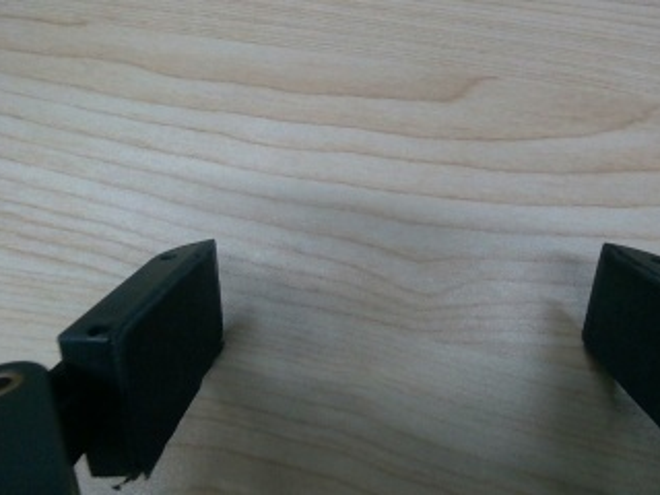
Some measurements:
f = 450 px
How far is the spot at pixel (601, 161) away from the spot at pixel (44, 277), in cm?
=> roughly 14.9 cm
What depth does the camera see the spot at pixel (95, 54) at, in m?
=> It's about 0.150 m away.
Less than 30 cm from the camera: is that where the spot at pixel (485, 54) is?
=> Yes
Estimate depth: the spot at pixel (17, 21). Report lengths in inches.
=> 6.3 in or so.
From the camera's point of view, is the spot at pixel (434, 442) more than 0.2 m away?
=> No
